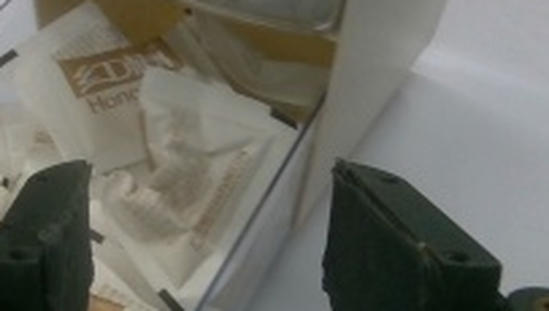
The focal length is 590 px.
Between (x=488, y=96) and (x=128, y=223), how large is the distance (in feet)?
0.748

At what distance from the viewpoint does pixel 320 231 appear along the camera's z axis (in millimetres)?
247

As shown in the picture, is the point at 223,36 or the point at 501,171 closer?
the point at 223,36

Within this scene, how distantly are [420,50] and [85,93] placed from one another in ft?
0.565

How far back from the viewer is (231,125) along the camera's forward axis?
6.69 inches

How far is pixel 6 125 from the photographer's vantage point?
190 mm

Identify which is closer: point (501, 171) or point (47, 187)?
point (47, 187)

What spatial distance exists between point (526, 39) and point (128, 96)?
261 mm

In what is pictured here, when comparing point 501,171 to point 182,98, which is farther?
point 501,171

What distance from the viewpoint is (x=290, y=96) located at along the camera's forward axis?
20.8cm

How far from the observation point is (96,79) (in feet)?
0.647

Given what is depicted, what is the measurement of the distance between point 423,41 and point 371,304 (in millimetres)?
230

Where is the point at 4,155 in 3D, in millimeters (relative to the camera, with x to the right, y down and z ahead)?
(-90, 0, 184)

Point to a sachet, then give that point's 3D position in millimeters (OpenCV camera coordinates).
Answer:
(90, 85), at (-63, -24, 195)

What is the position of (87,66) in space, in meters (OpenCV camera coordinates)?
(-0.065, -0.032, 0.199)

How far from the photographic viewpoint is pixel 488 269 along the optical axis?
0.076m

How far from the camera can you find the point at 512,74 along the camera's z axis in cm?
34.4

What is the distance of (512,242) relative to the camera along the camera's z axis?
0.259 meters
